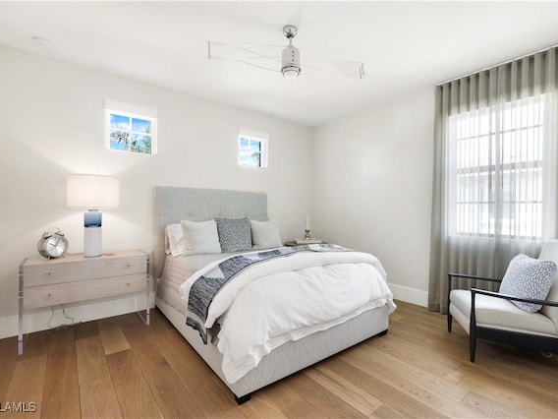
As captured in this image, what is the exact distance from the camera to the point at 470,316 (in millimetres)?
2218

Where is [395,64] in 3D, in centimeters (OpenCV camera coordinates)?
(120, -149, 282)

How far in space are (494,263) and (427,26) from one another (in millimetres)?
2330

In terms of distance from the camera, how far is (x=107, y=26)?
7.51 ft

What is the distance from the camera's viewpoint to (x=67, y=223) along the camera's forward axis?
285cm

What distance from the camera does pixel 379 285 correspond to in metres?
2.55

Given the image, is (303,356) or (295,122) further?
(295,122)

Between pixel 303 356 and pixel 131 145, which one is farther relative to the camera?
pixel 131 145

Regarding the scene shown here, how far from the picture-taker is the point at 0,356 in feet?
7.30

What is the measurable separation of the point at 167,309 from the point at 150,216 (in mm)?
1097

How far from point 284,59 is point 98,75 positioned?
7.22 feet

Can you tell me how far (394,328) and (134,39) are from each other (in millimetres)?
3695

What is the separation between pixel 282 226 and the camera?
15.2 ft

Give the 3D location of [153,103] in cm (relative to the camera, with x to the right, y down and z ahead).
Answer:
(-151, -128, 336)

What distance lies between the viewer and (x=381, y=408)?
1.66m

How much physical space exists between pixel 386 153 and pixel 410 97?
76cm

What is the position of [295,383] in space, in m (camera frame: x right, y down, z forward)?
(0.11, 1.21, 1.92)

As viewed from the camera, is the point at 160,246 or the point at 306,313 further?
the point at 160,246

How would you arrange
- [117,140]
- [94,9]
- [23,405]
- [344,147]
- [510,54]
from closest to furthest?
[23,405] → [94,9] → [510,54] → [117,140] → [344,147]

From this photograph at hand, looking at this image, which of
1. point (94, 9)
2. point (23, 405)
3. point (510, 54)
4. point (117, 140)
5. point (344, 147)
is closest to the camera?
point (23, 405)

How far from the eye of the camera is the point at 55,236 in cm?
256

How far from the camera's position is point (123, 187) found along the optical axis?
124 inches

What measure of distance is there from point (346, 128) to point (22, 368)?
453 cm
